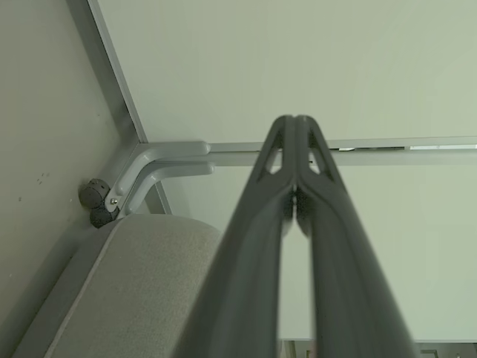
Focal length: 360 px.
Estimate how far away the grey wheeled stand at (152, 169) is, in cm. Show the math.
Physical size ≈ 32.5 cm
Edges: (83, 205), (204, 143)
Size in pixels = √((204 − 83)² + (205 − 143)²) = 136 px
Depth = focal length × physical size / size in pixels = 360 × 32.5 / 136 = 86.0 cm
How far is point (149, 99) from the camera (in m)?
0.91
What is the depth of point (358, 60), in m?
0.83
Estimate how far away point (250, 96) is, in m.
0.90
